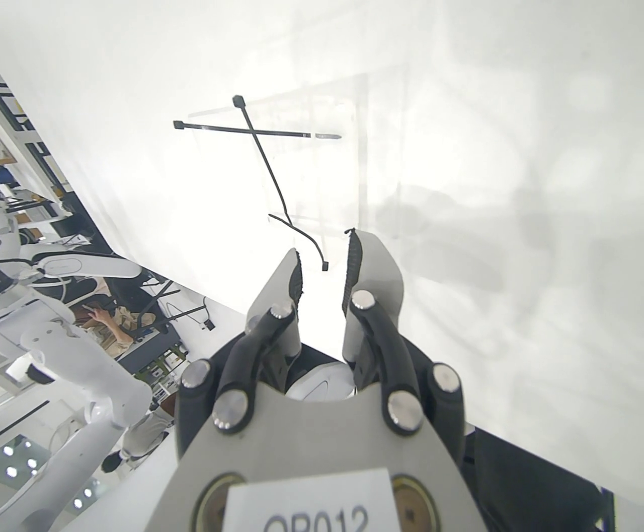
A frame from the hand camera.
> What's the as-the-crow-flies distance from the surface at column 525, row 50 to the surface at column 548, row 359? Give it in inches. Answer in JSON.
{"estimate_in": 6.0}
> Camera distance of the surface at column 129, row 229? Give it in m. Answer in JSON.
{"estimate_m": 0.455}
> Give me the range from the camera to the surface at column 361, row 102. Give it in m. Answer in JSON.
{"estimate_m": 0.119}
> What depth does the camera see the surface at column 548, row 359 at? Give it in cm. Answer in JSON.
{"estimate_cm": 12.9}
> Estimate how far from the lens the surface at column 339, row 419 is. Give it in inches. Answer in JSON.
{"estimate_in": 2.2}
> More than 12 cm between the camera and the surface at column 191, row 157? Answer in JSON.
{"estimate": true}
